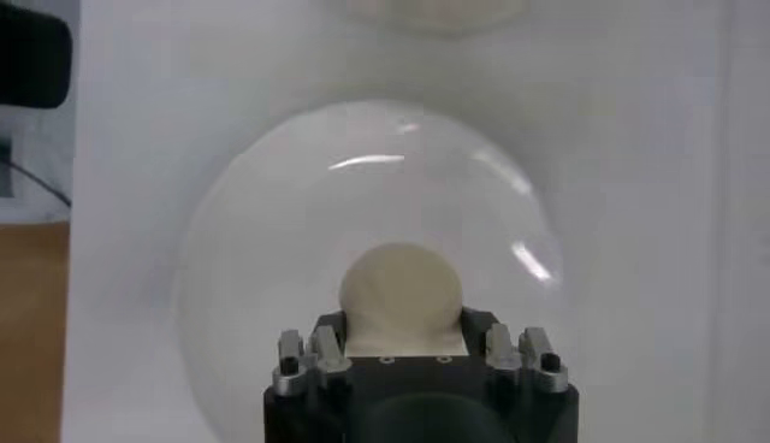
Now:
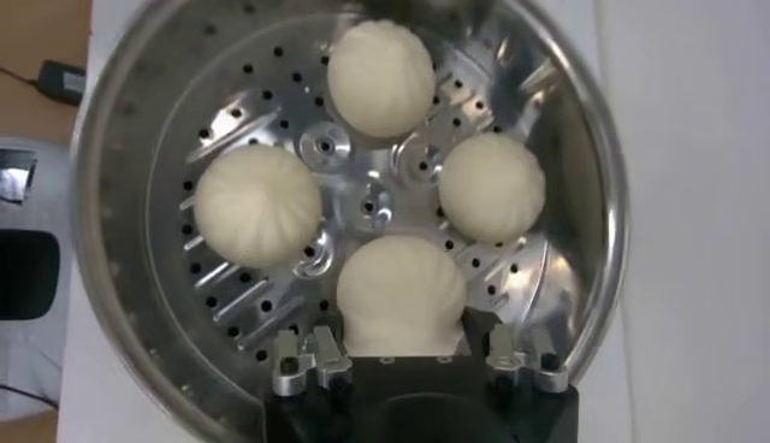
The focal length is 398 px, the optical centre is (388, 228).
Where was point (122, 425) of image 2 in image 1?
[152, 50]
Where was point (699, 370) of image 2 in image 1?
out of view
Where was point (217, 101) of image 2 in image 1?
out of view
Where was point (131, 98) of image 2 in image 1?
out of view
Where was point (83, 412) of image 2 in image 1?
[107, 26]
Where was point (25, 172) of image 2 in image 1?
out of view
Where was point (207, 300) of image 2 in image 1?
out of view
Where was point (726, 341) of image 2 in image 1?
out of view
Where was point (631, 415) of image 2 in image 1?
[720, 154]
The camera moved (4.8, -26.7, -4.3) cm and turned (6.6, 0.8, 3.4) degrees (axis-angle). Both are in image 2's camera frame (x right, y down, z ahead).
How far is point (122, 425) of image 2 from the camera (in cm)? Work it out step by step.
In image 1: (152, 50)
Lens distortion: small
With the camera's turn undone = (152, 50) rotated by (-6.6, -0.8, -3.4) degrees = (146, 115)
Disparity in y = 115 - 425 = -310 px
Pixels from centre = 115 - 228 = -113 px
Depth = (focal length * move down - pixels from centre * move ahead) / disparity = (398 * (-26.7) - (-113) * (-4.3)) / (-310) = (-10626.6 - 485.9) / (-310) = -11112.5 / (-310) = 35.8 cm
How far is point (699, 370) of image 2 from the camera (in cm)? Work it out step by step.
In image 1: out of view, so can't triangulate
Depth ~ 48.2 cm
